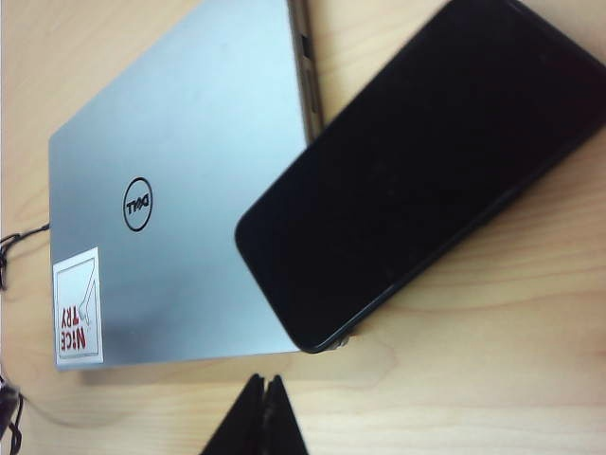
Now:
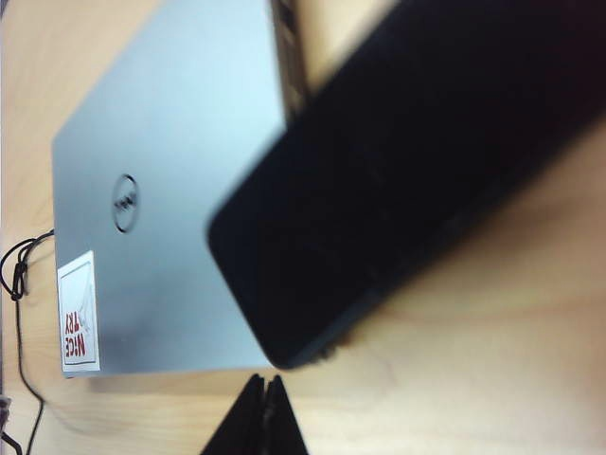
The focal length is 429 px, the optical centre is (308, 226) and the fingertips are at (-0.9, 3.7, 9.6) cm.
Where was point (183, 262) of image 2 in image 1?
[200, 259]
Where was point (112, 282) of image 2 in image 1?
[119, 278]
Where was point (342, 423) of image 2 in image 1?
[349, 400]
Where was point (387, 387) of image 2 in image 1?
[390, 368]
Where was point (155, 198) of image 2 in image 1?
[170, 201]
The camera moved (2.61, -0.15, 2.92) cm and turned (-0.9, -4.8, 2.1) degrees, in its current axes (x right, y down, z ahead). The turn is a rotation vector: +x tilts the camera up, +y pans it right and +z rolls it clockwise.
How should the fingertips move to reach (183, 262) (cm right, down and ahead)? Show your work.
Same point in image 1: (200, 259)
Lens distortion: small
Without the rotation = (200, 259) rotated by (0.9, 4.8, -2.1) degrees = (239, 255)
Shift in x = 239 - 183 = 56 px
Pixels from centre = 239 - 308 = -69 px
Depth = (focal length × move right - pixels from centre × move ahead) / shift = (429 × 2.61 - (-69) × 2.92) / 56 = (1119.69 - (-201.48)) / 56 = 1321.17 / 56 = 23.6 cm
Right of the camera = (x - centre x) × depth / focal length = (183 - 308) × 23.6 / 429 = -6.9 cm
Down from the camera = (y - centre y) × depth / focal length = (262 - 226) × 23.6 / 429 = 2.0 cm
From the fingertips = (right, down, depth) - fingertips = (-6.9, 2.0, 23.6) - (-0.9, 3.7, 9.6) = (-6.0, -1.7, 14.0) cm
Between the fingers? no
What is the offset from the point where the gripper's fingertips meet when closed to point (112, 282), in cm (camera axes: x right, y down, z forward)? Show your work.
Same point in image 1: (119, 278)
Lens distortion: small
Without the rotation = (119, 278) rotated by (0.9, 4.8, -2.1) degrees = (163, 276)
Shift in x = 163 - 112 = 51 px
Pixels from centre = 163 - 308 = -145 px
Depth = (focal length × move right - pixels from centre × move ahead) / shift = (429 × 2.61 - (-145) × 2.92) / 51 = (1119.69 - (-423.4)) / 51 = 1543.09 / 51 = 30.3 cm
Right of the camera = (x - centre x) × depth / focal length = (112 - 308) × 30.3 / 429 = -13.8 cm
Down from the camera = (y - centre y) × depth / focal length = (282 - 226) × 30.3 / 429 = 4.0 cm
From the fingertips = (right, down, depth) - fingertips = (-13.8, 4.0, 30.3) - (-0.9, 3.7, 9.6) = (-12.9, 0.3, 20.7) cm
Between the fingers? no
